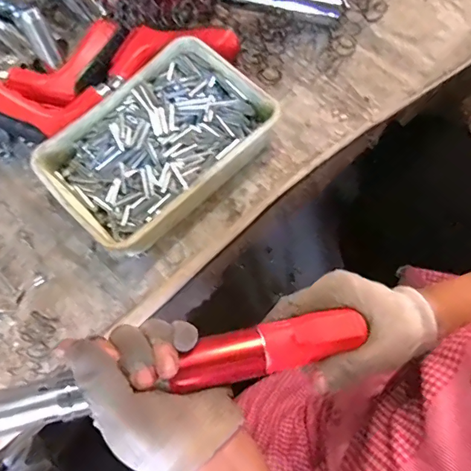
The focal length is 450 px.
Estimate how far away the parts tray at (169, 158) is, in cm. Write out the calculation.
Edge pixels: (72, 216), (242, 73)
Real size ≈ 20.5 cm
Size in the image = √((242 - 72)² + (216 - 73)²) = 222 px
Depth = focal length × real size / size in the image = 450 × 20.5 / 222 = 41.6 cm
